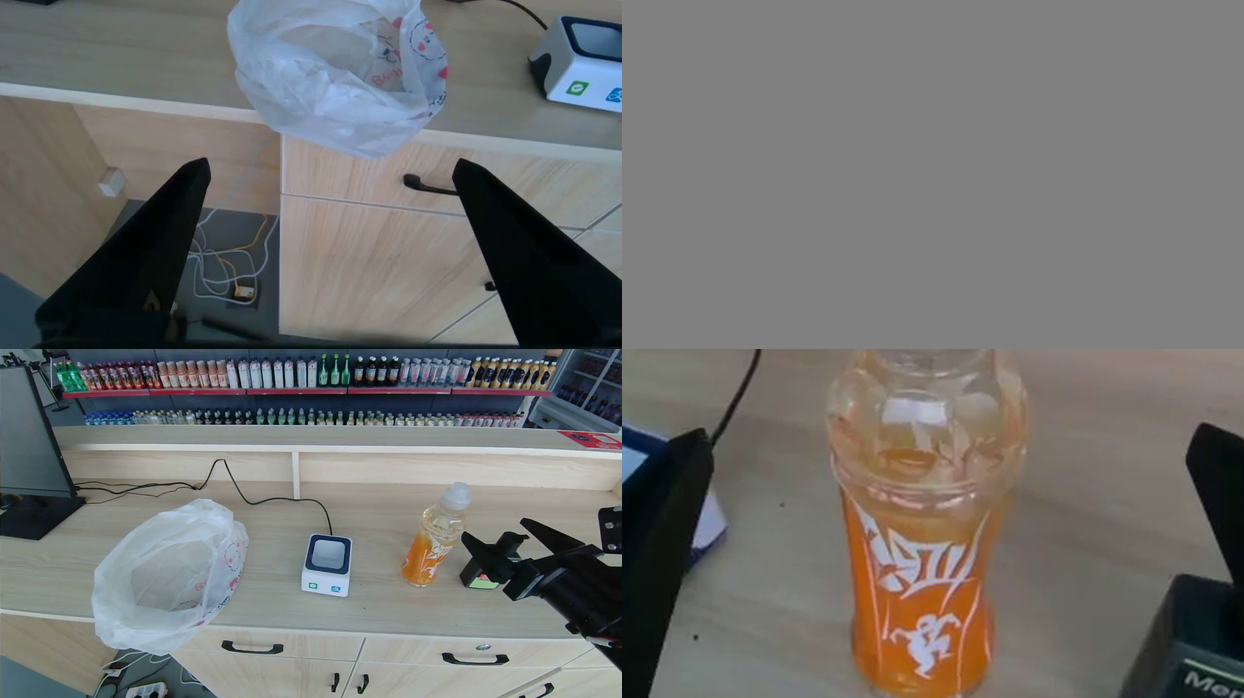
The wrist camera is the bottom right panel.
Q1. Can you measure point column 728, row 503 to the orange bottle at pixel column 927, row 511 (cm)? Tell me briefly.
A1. Best guess: 23.4 centimeters.

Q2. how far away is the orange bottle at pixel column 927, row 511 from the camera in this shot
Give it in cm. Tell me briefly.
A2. About 19.6 centimeters from the camera.

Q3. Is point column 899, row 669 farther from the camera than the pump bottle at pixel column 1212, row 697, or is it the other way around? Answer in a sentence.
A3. The farther one is point column 899, row 669.

